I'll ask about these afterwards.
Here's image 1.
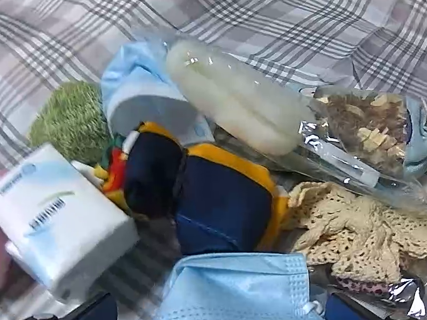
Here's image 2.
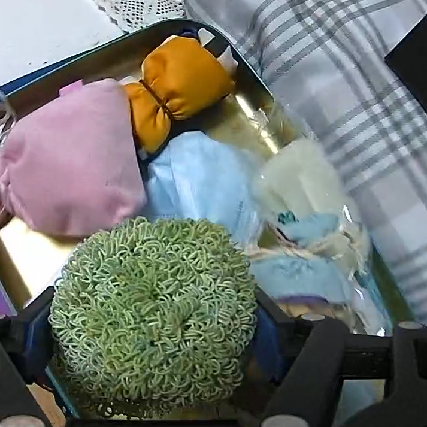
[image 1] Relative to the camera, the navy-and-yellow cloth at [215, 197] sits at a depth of 174 millimetres.
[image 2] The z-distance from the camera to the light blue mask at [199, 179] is 243 millimetres.
